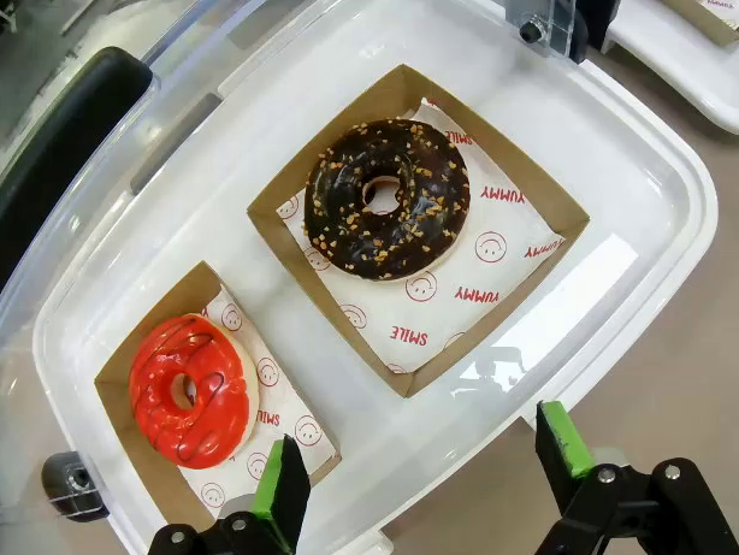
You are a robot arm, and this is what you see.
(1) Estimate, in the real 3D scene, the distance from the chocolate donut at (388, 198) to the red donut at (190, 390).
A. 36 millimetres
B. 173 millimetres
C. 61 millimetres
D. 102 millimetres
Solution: B.
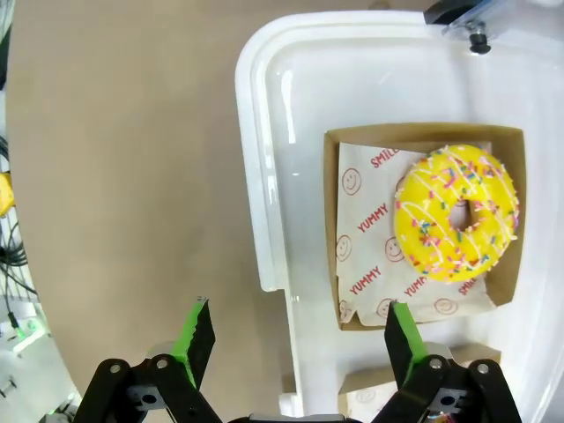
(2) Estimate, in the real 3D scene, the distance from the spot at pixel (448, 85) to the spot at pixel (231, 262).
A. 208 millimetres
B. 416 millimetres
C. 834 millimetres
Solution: A.
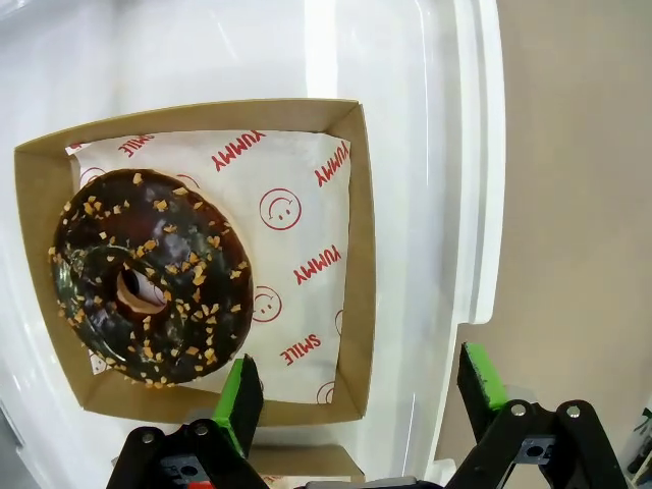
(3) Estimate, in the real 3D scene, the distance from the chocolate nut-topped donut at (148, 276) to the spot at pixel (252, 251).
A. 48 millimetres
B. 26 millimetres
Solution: A.
